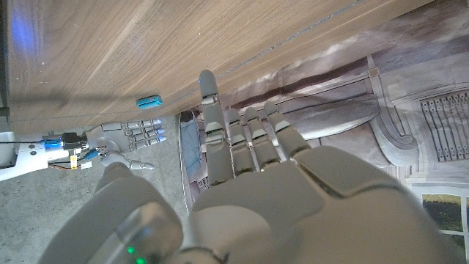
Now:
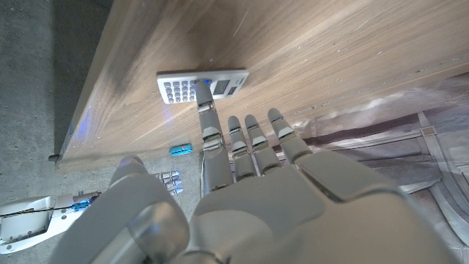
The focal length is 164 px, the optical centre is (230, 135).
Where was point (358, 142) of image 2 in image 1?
[318, 88]
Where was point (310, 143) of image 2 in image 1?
[277, 93]
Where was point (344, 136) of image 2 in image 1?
[306, 83]
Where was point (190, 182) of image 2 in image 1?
[167, 145]
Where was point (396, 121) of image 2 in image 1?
[350, 65]
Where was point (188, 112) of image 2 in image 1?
[136, 30]
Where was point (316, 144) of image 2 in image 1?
[281, 94]
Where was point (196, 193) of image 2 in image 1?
[175, 155]
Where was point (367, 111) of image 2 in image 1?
[326, 58]
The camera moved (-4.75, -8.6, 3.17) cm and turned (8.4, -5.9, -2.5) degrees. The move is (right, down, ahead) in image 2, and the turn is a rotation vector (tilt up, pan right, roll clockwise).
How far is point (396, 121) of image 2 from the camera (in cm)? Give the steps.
In image 1: (350, 65)
Lens distortion: small, but non-square pixels can throw off triangulation
Depth by eye ≈ 55.6 cm
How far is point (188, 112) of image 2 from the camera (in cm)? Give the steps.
In image 1: (136, 30)
Lens distortion: small, but non-square pixels can throw off triangulation
Depth by eye ≈ 26.3 cm
